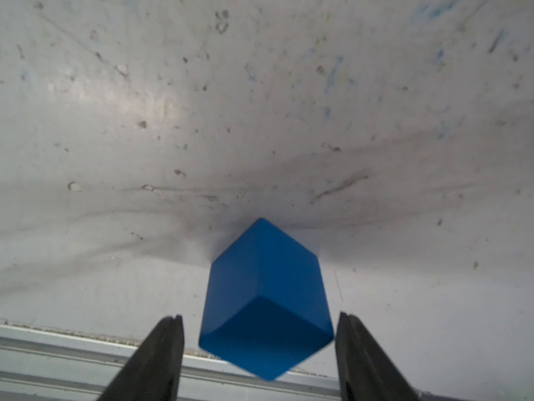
how wide would u say the blue cube is
Give it in cm. 4.5 centimeters.
